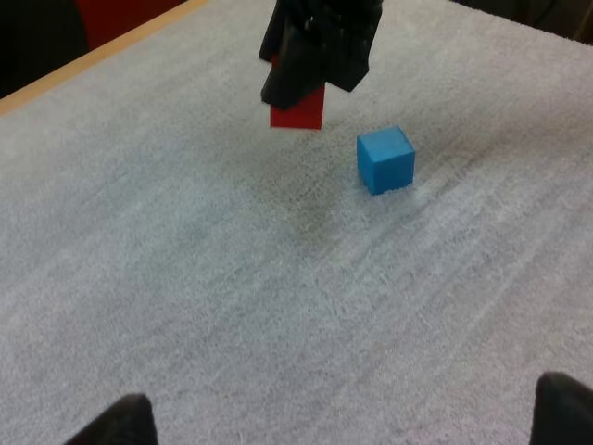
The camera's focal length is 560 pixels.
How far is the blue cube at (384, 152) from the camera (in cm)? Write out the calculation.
Physical size ≈ 4.9 cm
Edge pixels: (379, 130), (393, 189)
Size in pixels = sqrt((393 - 379)^2 + (189 - 130)^2) = 61 px
Depth = focal length * physical size / size in pixels = 560 * 4.9 / 61 = 45.0 cm
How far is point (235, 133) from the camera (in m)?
0.526
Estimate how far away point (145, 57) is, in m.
0.612
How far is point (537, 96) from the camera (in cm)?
51.4
